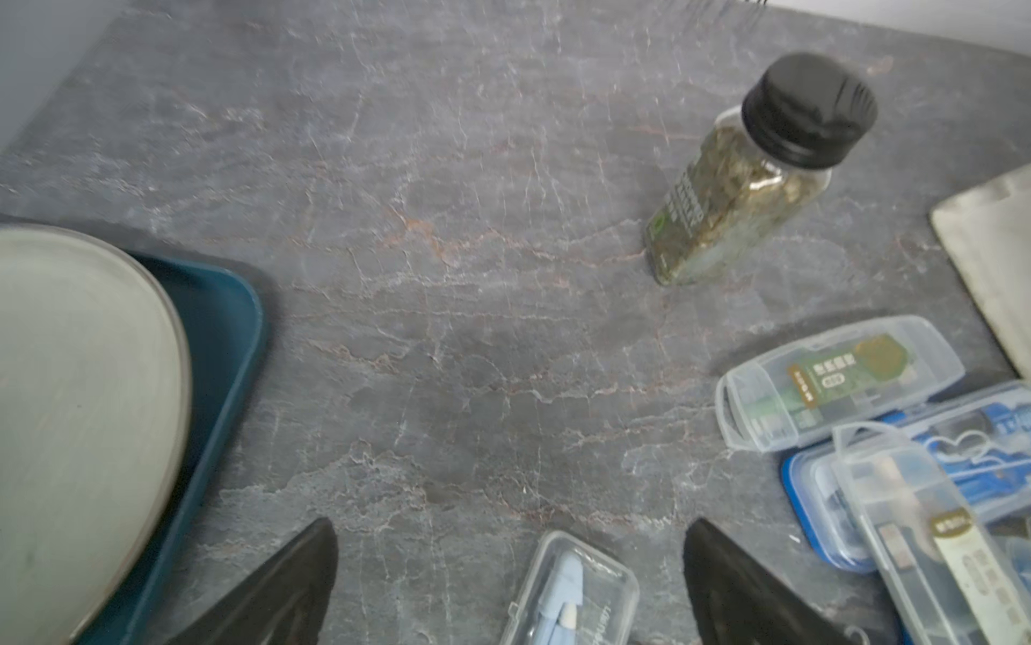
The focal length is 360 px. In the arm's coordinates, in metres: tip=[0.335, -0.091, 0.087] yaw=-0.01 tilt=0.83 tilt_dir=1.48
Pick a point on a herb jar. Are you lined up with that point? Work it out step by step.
Herb jar: pixel (775, 144)
Going straight down, the gripper lands at: (497, 503)
Error right in the image ≈ 0.096 m
Error up in the image ≈ 0.119 m
Image right, in the arm's axes = (cos(yaw), sin(yaw)) = (cos(-0.01), sin(-0.01)) = (1.000, -0.010)
Image up, in the arm's axes = (-sin(yaw), cos(yaw)) = (0.010, 1.000)
Move = error right * image right + error up * image up = 0.096 * (1.000, -0.010) + 0.119 * (0.010, 1.000) = (0.097, 0.118) m
New position = tip + move = (0.335, -0.091) + (0.097, 0.118) = (0.432, 0.027) m
Distance to move = sqrt(0.097^2 + 0.118^2) = 0.153 m
Lined up (within 0.02 m)? 0.153 >= 0.02, so no
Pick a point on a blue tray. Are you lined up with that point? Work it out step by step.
Blue tray: pixel (212, 296)
Going straight down, the gripper lands at: (497, 503)
Error right in the image ≈ -0.152 m
Error up in the image ≈ 0.095 m
Image right, in the arm's axes = (cos(yaw), sin(yaw)) = (cos(-0.01), sin(-0.01)) = (1.000, -0.010)
Image up, in the arm's axes = (-sin(yaw), cos(yaw)) = (0.010, 1.000)
Move = error right * image right + error up * image up = -0.152 * (1.000, -0.010) + 0.095 * (0.010, 1.000) = (-0.151, 0.097) m
New position = tip + move = (0.335, -0.091) + (-0.151, 0.097) = (0.184, 0.006) m
Distance to move = sqrt((-0.151)^2 + 0.097^2) = 0.179 m
Lined up (within 0.02 m)? 0.179 >= 0.02, so no
